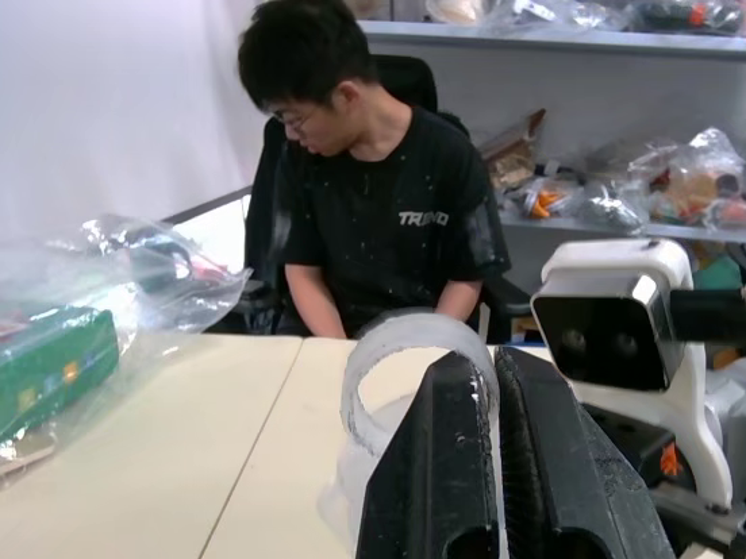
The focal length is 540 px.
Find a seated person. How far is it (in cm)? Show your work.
Pixel: (372, 203)
Edge pixels: (284, 177), (469, 141)
Size in the image = √((469 − 284)² + (177 − 141)²) = 188 px
True size ≈ 35.9 cm
Depth = focal length × true size ÷ size in the image = 540 × 35.9 ÷ 188 = 103.1 cm
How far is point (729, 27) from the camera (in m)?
1.18
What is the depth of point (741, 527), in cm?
14.4
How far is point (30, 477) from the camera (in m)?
0.40
